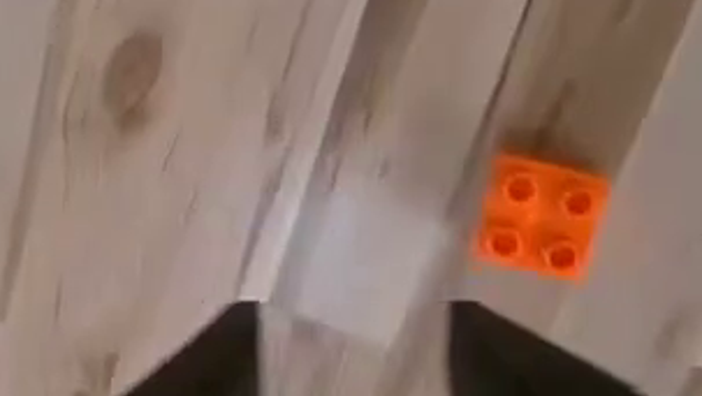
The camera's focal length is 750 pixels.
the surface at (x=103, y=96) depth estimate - 24.3 centimeters
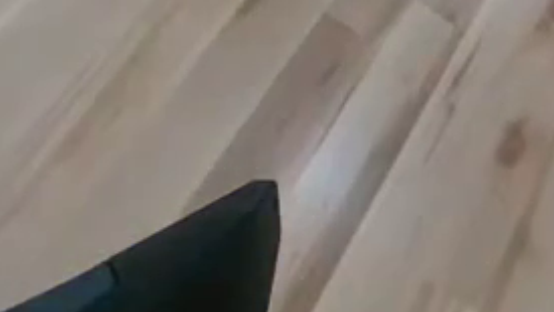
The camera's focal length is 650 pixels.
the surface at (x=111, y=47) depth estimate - 39.1 centimeters
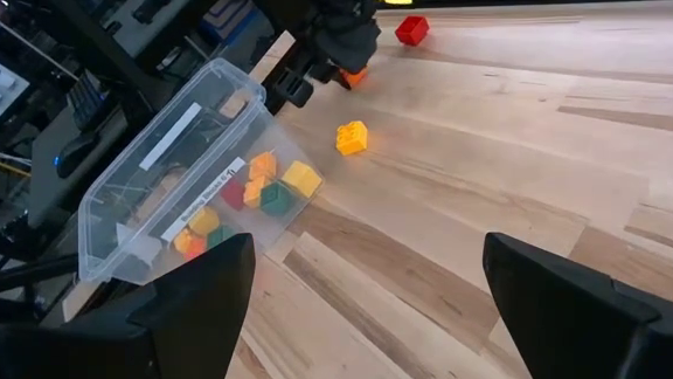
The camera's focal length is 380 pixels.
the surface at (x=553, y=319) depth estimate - 7.8 centimeters
